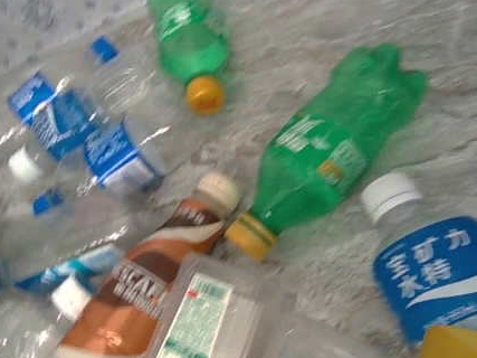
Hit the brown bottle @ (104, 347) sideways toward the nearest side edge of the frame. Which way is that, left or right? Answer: left
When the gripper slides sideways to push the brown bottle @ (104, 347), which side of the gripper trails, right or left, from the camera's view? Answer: right
